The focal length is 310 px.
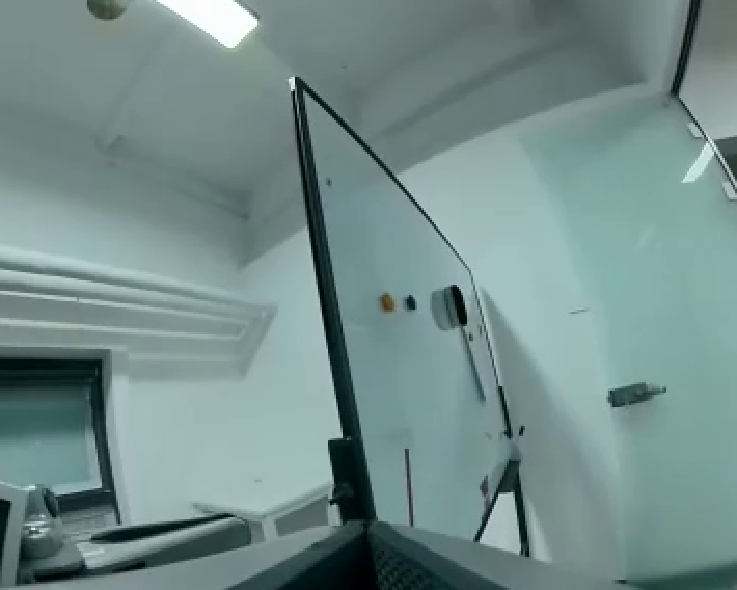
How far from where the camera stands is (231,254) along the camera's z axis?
2696mm

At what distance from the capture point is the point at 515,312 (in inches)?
56.19

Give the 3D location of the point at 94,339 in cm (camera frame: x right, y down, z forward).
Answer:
(-168.4, 18.9, 155.9)

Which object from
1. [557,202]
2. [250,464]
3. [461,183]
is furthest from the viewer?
[250,464]

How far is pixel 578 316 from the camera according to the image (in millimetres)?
1265

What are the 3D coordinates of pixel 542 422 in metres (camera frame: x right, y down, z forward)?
(0.807, 0.552, 1.238)

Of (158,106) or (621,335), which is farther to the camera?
(158,106)

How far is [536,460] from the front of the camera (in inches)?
47.57

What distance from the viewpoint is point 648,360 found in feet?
3.449

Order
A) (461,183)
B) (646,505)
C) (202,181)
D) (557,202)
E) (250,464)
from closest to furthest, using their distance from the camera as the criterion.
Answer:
(646,505) < (557,202) < (461,183) < (250,464) < (202,181)

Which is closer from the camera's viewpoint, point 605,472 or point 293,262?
point 605,472

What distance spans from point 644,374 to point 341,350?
1.412 metres

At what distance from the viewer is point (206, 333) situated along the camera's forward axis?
7.433ft

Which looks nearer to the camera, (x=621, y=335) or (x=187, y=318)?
(x=621, y=335)

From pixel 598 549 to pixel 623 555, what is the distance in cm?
12.7

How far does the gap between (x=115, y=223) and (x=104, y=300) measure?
67.9 centimetres

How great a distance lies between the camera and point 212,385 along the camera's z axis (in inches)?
84.83

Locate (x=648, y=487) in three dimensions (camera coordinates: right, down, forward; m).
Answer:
(1.227, 0.747, 0.905)

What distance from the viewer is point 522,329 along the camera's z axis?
4.573ft

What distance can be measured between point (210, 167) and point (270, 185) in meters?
0.548

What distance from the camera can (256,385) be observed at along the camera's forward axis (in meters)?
2.345

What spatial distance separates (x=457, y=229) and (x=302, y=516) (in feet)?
7.023

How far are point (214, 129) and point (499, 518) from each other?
125.63 inches
